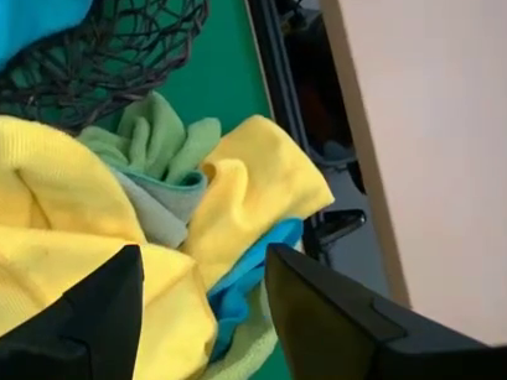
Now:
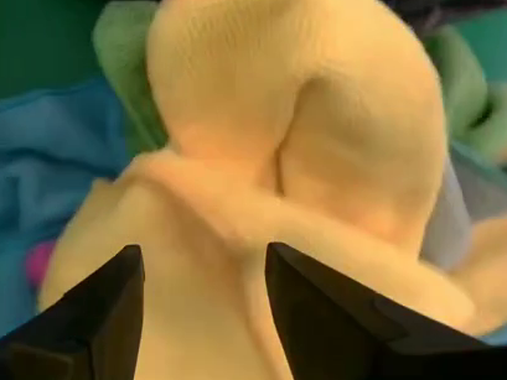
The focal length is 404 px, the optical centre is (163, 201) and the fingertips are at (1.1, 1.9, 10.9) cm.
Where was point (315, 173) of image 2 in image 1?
[59, 208]
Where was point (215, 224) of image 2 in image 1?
out of view
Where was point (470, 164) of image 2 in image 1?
[152, 183]
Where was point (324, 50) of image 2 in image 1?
[13, 155]
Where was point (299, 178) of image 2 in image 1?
[54, 213]
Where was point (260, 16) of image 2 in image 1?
out of view
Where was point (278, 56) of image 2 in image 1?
out of view
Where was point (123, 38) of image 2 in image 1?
out of view
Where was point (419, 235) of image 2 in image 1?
[137, 228]
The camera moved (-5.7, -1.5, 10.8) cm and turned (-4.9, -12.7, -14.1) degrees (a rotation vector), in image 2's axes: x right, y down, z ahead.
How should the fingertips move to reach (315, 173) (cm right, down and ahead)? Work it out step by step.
In image 1: (59, 208)
Lens distortion: small
Corrected for the turn = (59, 208) rotated by (4.9, 12.7, 14.1) degrees = (155, 160)
Parallax in x = 155 − 315 = -160 px
Pixels from centre = 155 − 163 = -8 px
Depth = (focal length × move right − pixels from centre × move ahead) / parallax = (404 × (-5.7) − (-8) × 10.8) / (-160) = (-2302.8 − (-86.4)) / (-160) = -2216.4 / (-160) = 13.9 cm
Right of the camera = (x − centre x) × depth / focal length = (315 − 163) × 13.9 / 404 = 5.2 cm
Down from the camera = (y − centre y) × depth / focal length = (173 − 201) × 13.9 / 404 = -1.0 cm
Offset = (right, down, depth) − fingertips = (5.2, -1.0, 13.9) − (1.1, 1.9, 10.9) = (4.1, -2.9, 3.0) cm
Is that point where the fingertips would close? no
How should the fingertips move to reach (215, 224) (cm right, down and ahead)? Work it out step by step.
In image 1: out of view, so can't triangulate
Estimated depth ≈ 12.0 cm
Right of the camera = (x − centre x) × depth / focal length = (215 − 163) × 12.0 / 404 = 1.5 cm
Down from the camera = (y − centre y) × depth / focal length = (224 − 201) × 12.0 / 404 = 0.7 cm
Offset = (right, down, depth) − fingertips = (1.5, 0.7, 12.0) − (1.1, 1.9, 10.9) = (0.4, -1.2, 1.1) cm
Is that point where the fingertips would close? maybe
